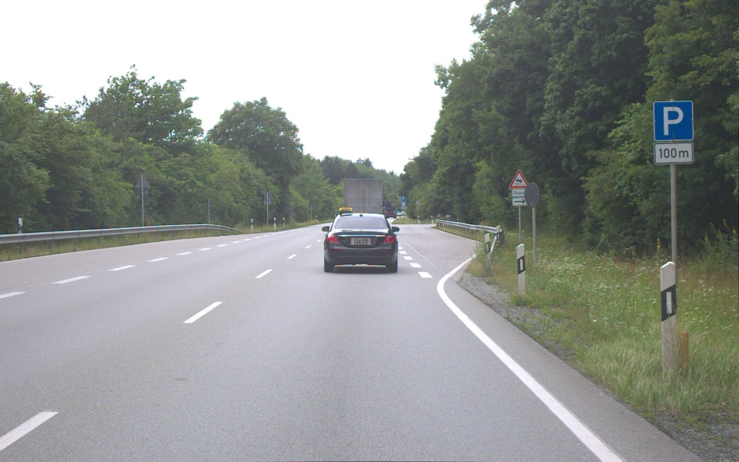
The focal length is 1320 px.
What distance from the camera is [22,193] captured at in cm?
5173

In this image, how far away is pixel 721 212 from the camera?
117ft

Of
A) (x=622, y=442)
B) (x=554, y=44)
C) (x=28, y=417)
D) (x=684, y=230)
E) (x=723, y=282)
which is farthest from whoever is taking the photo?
(x=554, y=44)

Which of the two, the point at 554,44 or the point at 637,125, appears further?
the point at 554,44

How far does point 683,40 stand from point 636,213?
9.42 metres

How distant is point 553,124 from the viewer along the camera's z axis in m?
53.5

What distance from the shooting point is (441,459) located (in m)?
8.17

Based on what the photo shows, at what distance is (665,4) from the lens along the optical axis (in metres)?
43.7

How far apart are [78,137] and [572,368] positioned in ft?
153

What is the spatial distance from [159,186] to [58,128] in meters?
13.3

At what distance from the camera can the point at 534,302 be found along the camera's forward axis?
21.6 metres

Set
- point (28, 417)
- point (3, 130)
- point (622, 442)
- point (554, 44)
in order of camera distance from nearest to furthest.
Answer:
point (622, 442) → point (28, 417) → point (3, 130) → point (554, 44)

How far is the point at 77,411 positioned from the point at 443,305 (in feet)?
38.3

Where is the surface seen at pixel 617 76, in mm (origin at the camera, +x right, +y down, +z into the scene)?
(8645, -5153, 45506)

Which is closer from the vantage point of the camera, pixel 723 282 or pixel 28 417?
pixel 28 417

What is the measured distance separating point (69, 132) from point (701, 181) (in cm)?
3148

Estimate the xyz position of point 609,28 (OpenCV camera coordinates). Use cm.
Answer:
(832, -674, 4524)

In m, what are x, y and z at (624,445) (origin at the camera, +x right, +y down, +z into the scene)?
(1.67, 1.41, 8.58)

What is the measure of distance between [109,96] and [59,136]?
67.4 feet

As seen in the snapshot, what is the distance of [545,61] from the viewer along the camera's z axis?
5429cm

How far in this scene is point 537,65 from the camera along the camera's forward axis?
5438 cm

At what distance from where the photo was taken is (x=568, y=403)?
10436mm

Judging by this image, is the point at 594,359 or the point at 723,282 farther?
the point at 723,282
